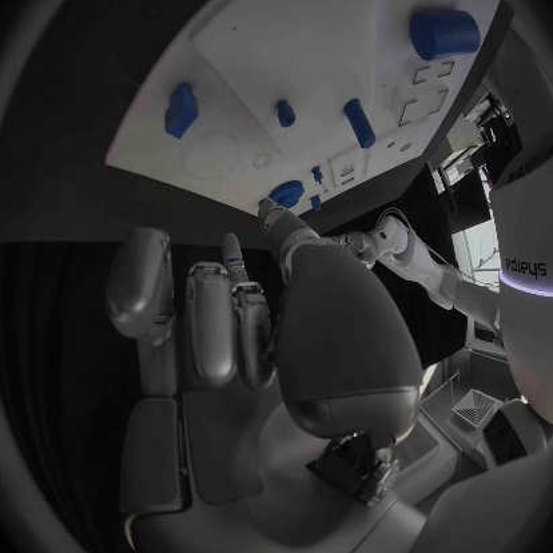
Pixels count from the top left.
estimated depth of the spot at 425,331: 112.0 centimeters.
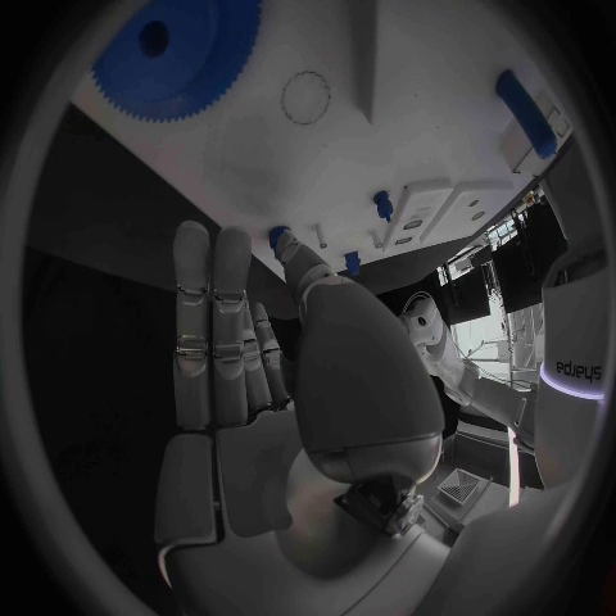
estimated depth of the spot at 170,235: 11.5 centimeters.
